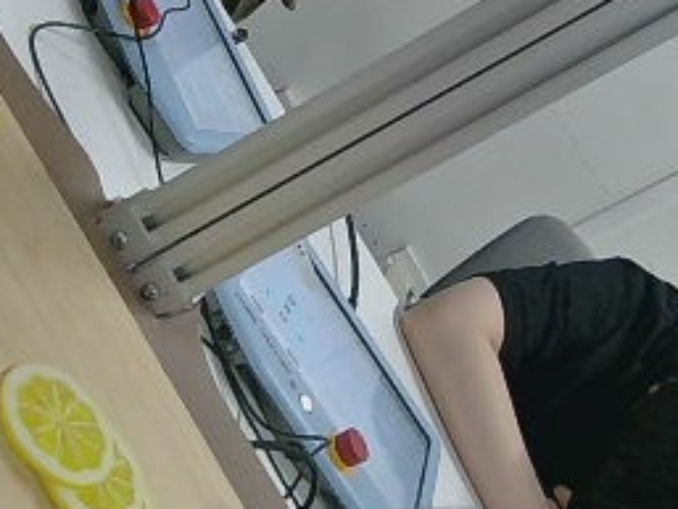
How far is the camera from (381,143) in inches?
24.10

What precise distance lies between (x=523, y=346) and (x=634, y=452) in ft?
0.54

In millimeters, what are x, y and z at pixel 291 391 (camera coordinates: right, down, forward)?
(-37, 106, 966)

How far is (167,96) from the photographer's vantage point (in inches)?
40.26

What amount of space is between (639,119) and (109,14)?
1686mm

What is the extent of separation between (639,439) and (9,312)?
0.92 meters

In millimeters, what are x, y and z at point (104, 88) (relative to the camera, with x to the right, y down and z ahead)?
(-190, -135, 981)

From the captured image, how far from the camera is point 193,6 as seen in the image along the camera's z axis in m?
1.16

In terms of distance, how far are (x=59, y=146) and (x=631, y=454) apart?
2.750 ft

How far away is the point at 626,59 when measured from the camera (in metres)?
0.58

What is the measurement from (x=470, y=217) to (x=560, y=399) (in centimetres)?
125.0

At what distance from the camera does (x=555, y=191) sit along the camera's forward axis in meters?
2.56

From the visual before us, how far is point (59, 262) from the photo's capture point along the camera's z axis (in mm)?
585

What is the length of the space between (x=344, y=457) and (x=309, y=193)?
0.39 meters

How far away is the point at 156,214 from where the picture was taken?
65.0 centimetres

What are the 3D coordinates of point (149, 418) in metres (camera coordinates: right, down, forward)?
(-0.091, 0.077, 0.593)

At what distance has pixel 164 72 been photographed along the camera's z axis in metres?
1.04

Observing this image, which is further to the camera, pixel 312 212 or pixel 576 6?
pixel 312 212

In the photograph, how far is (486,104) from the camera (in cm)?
59.8
